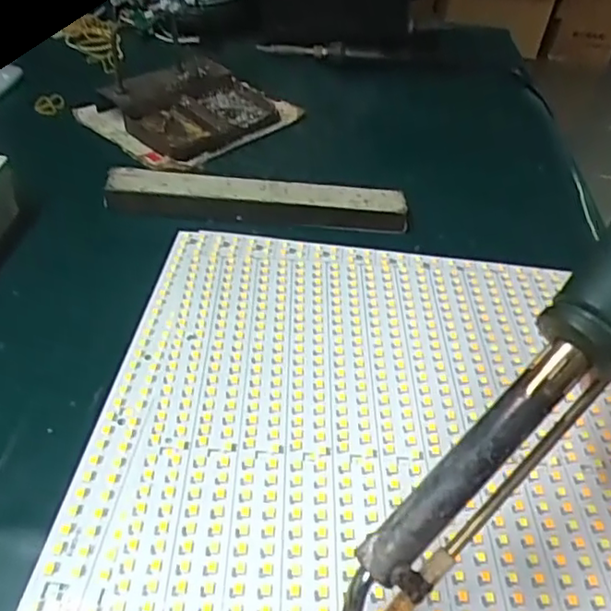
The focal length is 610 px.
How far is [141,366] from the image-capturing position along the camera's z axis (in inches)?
10.30

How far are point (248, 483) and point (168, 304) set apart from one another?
10.6 centimetres

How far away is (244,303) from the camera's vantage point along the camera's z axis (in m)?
0.293

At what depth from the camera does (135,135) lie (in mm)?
467

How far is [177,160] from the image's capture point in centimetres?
44.6

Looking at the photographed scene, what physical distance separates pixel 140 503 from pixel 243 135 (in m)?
0.338

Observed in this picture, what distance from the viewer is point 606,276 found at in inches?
6.64

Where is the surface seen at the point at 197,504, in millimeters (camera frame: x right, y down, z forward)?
(-38, 71, 215)

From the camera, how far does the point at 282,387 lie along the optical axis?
25.7cm

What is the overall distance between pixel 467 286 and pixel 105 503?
199 mm

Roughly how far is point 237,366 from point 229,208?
0.550ft

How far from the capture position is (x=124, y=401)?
24.7 centimetres

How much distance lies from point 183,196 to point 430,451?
0.243 meters

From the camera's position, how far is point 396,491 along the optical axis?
0.224 meters

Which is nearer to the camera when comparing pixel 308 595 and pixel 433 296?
pixel 308 595

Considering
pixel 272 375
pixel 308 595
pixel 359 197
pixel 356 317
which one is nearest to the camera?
pixel 308 595

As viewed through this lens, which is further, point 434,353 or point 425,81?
point 425,81

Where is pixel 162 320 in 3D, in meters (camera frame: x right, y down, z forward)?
(-0.067, 0.007, 0.283)

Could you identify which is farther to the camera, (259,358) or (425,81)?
(425,81)

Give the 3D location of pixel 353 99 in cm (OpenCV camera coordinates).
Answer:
(4.4, -19.1, 56.0)

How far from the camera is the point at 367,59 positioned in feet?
1.929

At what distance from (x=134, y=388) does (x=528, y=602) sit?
166 millimetres

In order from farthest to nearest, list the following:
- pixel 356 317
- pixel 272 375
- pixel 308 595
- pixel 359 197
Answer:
pixel 359 197 → pixel 356 317 → pixel 272 375 → pixel 308 595
